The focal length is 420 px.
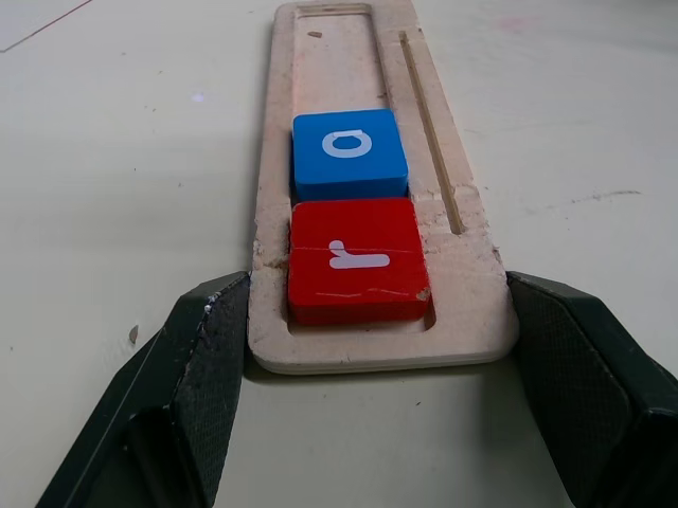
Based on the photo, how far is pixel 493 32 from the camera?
0.640 feet

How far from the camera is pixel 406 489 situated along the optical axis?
3.21 inches

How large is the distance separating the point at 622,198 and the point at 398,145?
0.238ft

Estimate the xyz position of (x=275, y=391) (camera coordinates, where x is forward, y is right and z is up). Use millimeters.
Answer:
(95, -15, -31)

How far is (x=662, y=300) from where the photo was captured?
107 mm

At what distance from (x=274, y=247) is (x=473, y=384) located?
5.7 cm

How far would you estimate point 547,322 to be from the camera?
0.260 ft

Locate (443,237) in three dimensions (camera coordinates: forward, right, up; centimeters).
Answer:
(10.7, 2.6, 0.5)

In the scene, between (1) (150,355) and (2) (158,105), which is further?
(2) (158,105)

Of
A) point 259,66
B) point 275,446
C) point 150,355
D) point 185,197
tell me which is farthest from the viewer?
point 259,66

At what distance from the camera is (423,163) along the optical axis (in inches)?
4.92

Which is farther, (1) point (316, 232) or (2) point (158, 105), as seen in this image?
(2) point (158, 105)

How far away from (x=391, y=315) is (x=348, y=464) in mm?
32

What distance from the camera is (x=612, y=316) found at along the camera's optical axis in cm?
7.0

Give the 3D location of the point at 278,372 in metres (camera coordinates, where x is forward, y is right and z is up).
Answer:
(0.089, -0.014, -0.024)

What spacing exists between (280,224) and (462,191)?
0.052 m

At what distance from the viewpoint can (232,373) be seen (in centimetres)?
8.2

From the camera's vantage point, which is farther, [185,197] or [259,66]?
[259,66]

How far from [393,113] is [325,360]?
0.092 metres

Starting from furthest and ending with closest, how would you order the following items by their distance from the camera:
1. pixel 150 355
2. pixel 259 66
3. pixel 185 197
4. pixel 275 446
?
pixel 259 66, pixel 185 197, pixel 275 446, pixel 150 355

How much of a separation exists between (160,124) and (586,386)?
0.161 meters

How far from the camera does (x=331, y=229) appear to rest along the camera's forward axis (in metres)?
0.102

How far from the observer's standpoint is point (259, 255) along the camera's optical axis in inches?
4.04
